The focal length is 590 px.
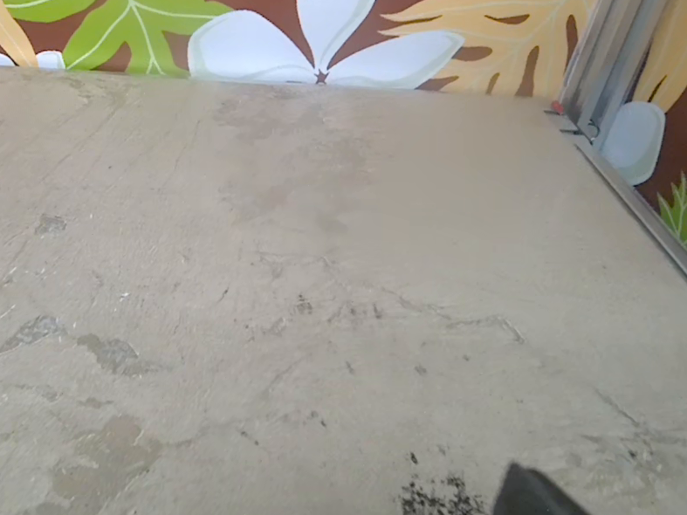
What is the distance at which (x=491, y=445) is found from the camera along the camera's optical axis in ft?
0.86

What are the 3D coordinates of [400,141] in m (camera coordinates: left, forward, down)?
(-0.036, 0.427, -0.078)

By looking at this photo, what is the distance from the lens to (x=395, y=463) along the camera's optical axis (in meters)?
0.24

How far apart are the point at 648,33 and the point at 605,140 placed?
9.0 centimetres

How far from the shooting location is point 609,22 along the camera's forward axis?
50.6 centimetres

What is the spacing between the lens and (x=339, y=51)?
499 mm

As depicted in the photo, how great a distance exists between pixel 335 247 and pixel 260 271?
4.7cm

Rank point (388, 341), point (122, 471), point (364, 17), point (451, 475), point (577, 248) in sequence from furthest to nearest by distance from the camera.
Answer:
1. point (364, 17)
2. point (577, 248)
3. point (388, 341)
4. point (451, 475)
5. point (122, 471)

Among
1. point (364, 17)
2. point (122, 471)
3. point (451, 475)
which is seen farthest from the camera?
point (364, 17)

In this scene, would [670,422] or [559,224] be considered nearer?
[670,422]

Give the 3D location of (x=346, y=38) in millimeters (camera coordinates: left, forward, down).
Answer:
(0, 492, -173)

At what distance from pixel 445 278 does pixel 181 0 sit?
0.967ft

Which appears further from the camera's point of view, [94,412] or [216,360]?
[216,360]

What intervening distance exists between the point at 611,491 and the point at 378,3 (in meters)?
0.36

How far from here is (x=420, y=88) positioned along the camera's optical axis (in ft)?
1.75

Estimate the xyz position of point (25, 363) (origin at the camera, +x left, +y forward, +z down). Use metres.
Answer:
(0.135, 0.234, 0.043)

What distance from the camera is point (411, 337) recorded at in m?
0.29

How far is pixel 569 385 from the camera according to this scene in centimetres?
29.3

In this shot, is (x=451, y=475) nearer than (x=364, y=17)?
Yes

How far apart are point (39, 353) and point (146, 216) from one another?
10.0cm

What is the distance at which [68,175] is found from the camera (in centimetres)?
33.1

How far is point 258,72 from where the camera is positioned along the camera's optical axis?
496 millimetres

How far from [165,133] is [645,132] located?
1.243ft
